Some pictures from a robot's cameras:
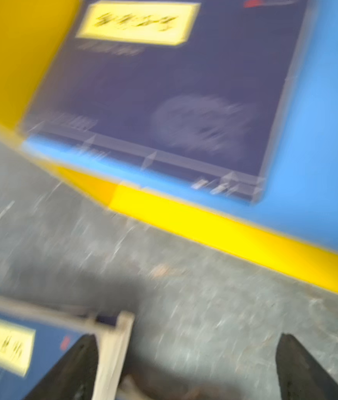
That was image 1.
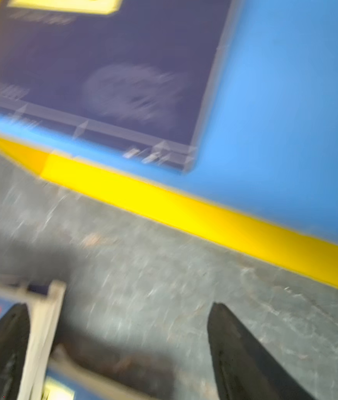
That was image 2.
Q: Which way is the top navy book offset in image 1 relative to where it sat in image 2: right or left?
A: right
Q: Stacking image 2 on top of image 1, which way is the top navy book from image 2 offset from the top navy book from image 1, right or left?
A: left
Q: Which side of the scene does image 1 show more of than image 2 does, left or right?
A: left
